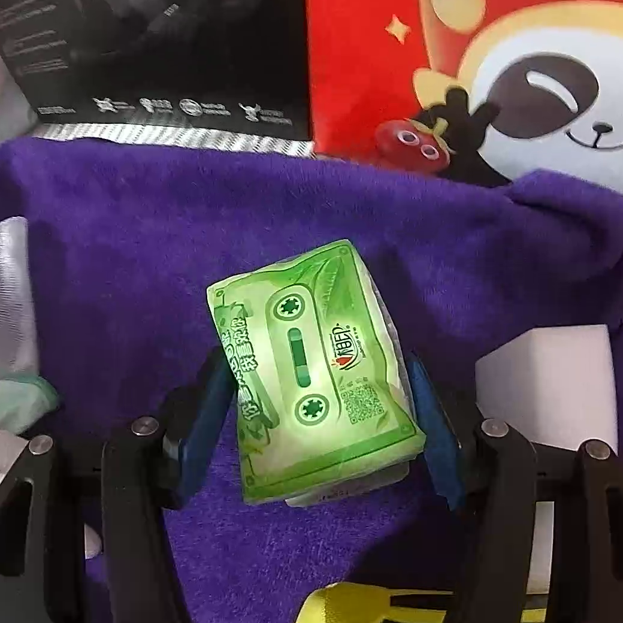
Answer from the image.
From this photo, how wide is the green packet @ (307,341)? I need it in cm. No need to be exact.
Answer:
About 5 cm
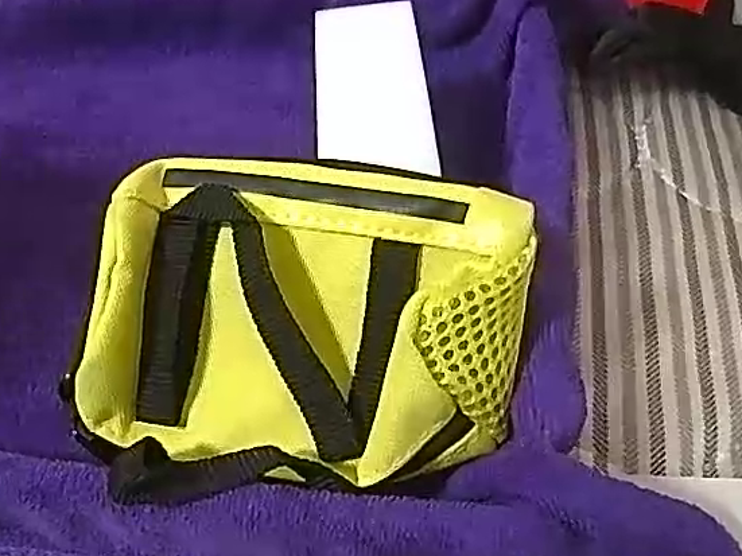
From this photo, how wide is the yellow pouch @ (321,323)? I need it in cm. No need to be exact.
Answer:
About 10 cm
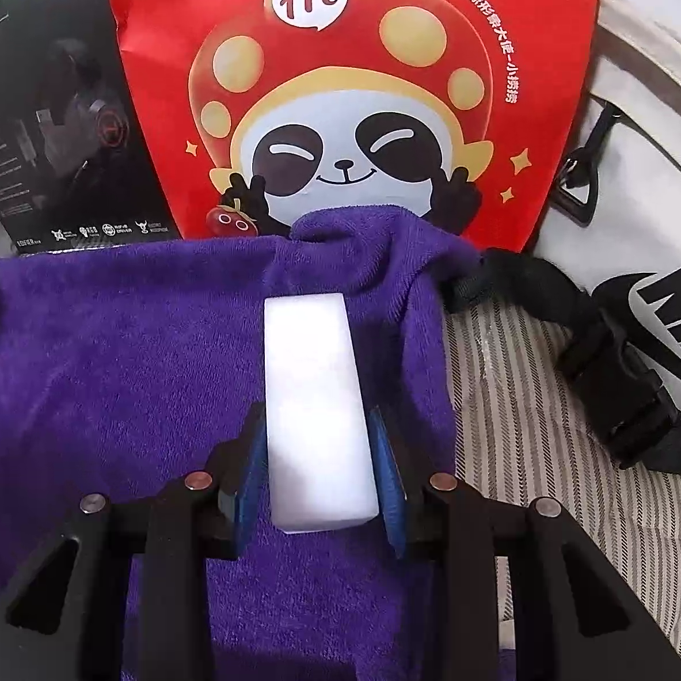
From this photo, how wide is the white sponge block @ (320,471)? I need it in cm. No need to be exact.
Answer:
About 3 cm
